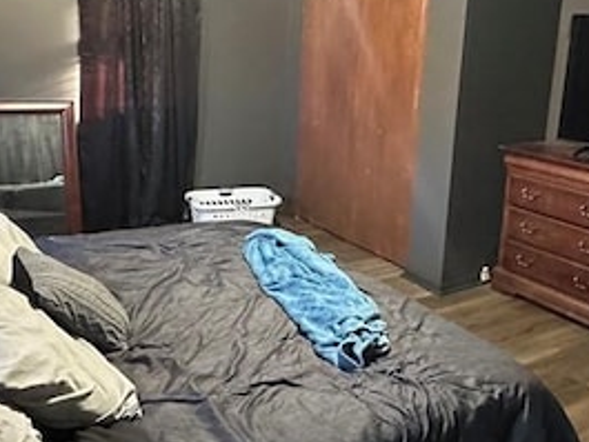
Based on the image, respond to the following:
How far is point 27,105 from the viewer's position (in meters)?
4.12

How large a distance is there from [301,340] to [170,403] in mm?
497

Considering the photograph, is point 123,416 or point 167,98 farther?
point 167,98

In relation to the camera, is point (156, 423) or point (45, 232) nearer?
point (156, 423)

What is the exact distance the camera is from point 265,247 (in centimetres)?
268

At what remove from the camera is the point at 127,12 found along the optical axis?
13.9 ft

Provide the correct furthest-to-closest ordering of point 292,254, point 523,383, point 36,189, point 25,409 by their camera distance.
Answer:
1. point 36,189
2. point 292,254
3. point 523,383
4. point 25,409

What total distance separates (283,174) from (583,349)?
279cm

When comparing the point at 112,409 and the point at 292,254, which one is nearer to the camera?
the point at 112,409

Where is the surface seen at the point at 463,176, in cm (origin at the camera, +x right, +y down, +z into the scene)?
(100, -27, 379)

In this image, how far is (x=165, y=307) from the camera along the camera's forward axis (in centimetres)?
230

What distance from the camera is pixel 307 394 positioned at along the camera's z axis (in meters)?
1.80

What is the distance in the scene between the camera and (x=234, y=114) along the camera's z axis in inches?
195

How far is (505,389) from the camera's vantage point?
73.8 inches

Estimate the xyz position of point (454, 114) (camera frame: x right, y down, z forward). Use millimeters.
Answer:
(916, -609, 3635)

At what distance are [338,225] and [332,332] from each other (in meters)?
2.77

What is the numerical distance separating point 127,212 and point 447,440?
3302mm

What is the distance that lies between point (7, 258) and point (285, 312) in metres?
0.91

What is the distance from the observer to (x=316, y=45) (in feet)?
15.5

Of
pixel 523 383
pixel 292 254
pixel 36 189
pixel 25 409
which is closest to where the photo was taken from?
pixel 25 409

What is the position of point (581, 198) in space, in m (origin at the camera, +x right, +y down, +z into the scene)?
(1.53, -0.12, 3.38)

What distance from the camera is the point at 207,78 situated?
4.77 meters

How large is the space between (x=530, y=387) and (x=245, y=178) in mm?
3522
